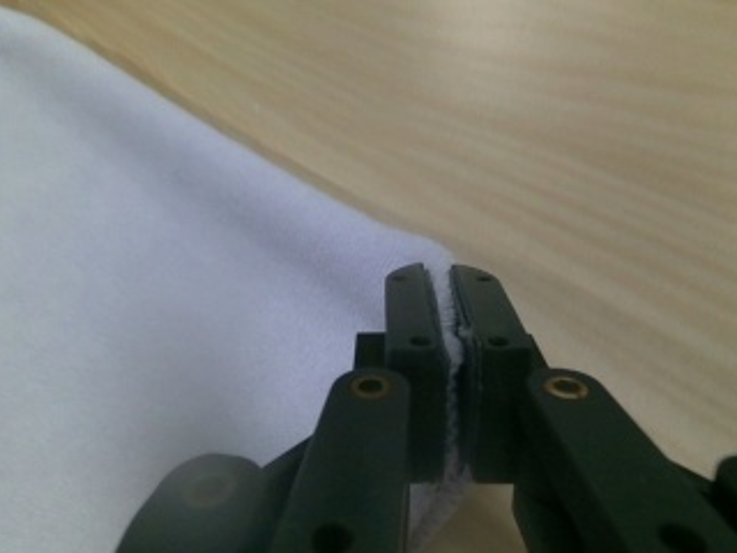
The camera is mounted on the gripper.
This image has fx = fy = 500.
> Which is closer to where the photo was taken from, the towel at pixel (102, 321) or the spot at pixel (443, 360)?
That's the spot at pixel (443, 360).
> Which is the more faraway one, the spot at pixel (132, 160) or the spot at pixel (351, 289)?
the spot at pixel (132, 160)
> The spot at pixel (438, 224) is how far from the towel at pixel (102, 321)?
Roughly 11.1 cm in a straight line.
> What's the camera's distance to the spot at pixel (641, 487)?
Roughly 5.0 cm from the viewpoint.
